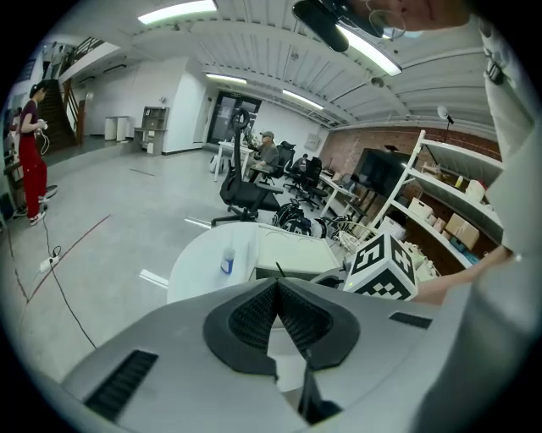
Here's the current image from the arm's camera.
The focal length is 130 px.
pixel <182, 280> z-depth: 0.22 m
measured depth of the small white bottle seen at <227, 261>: 0.26 m
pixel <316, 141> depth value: 4.42 m
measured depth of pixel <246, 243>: 0.39 m
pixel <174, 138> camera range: 2.48 m
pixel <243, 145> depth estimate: 2.28 m
